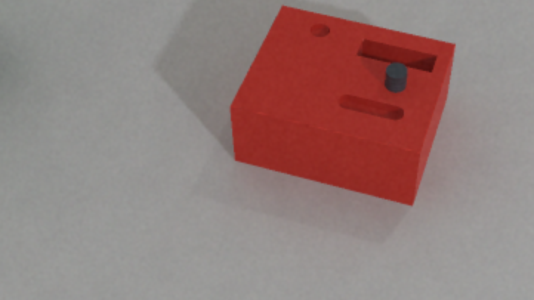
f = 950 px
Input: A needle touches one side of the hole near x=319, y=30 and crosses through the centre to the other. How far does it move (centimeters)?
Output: 1 centimetre
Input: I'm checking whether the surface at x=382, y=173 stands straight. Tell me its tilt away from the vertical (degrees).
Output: 0 degrees
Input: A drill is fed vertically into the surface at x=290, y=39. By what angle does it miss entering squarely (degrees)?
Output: 0 degrees
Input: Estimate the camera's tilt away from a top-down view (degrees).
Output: 40 degrees
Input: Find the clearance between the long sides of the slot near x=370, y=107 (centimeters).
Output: 1 centimetre
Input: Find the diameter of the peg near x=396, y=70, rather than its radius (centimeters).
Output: 1 centimetre
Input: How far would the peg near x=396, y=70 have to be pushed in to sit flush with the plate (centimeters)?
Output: 1 centimetre
